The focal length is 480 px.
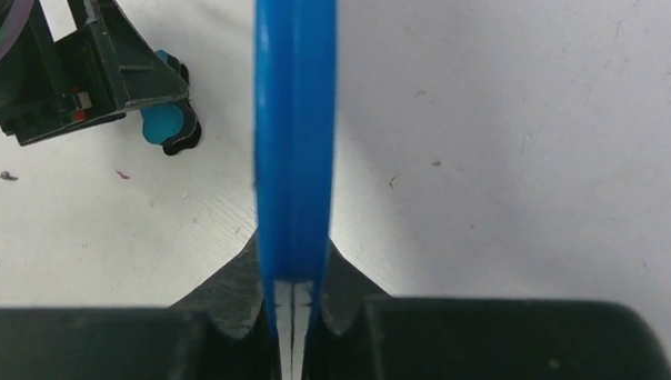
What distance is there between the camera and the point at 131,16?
39.9 cm

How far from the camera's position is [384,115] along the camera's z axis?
1.030 ft

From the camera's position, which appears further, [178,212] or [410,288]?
[178,212]

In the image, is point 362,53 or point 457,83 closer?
point 457,83

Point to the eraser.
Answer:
(166, 128)

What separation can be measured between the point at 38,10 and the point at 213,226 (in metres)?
0.179

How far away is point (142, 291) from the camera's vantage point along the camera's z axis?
371 mm

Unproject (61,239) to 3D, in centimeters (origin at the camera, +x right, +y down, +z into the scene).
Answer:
(-24.0, 4.4, 40.7)

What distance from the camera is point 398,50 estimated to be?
1.031ft

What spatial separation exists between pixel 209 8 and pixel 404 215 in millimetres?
223

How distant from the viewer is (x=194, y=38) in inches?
14.66

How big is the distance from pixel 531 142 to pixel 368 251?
0.383ft

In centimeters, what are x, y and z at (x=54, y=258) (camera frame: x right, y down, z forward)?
(-24.7, 6.0, 40.8)

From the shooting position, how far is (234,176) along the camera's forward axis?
35.0 cm

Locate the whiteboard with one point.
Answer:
(500, 91)

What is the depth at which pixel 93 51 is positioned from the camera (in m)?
0.259

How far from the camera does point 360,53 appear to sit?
1.060 ft

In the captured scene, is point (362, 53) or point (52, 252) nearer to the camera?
point (362, 53)

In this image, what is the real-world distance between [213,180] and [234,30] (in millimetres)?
116
